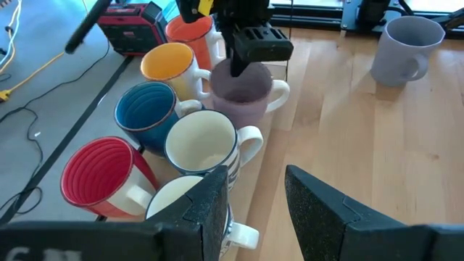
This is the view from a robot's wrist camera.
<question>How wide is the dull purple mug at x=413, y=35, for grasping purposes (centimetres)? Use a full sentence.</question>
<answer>The width across the dull purple mug at x=413, y=35 works out to 8.4 centimetres.</answer>
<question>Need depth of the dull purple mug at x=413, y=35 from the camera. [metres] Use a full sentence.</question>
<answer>Seen from the camera, the dull purple mug at x=413, y=35 lies at a depth of 0.425 metres.</answer>
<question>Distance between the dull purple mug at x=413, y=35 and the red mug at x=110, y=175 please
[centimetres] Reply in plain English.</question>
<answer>Straight-line distance, the dull purple mug at x=413, y=35 to the red mug at x=110, y=175: 56.0 centimetres.</answer>
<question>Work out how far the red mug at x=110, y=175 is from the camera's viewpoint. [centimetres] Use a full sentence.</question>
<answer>From the lens, the red mug at x=110, y=175 is about 31.7 centimetres away.</answer>
